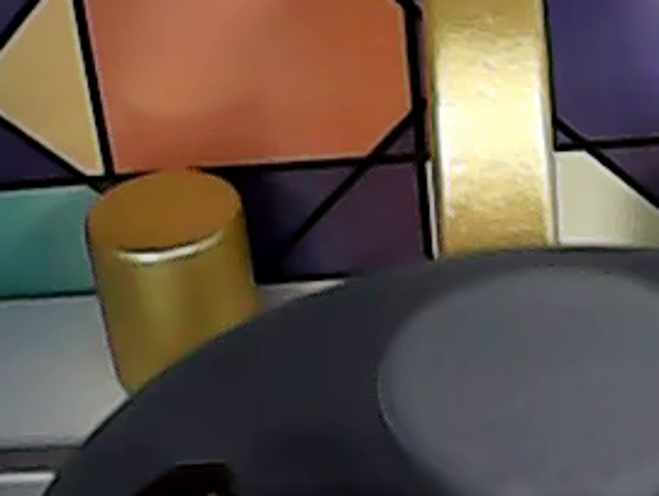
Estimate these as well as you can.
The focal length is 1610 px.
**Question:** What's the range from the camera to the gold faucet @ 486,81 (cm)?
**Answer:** It's 21.0cm away.

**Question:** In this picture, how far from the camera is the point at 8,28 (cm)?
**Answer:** It's 28.3cm away.

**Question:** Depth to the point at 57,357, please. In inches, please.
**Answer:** Around 11.7in.

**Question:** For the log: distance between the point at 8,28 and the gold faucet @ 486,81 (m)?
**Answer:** Approximately 0.107m.

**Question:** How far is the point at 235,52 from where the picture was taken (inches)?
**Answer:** I'd say 11.2in.

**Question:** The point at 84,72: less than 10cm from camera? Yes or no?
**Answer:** no

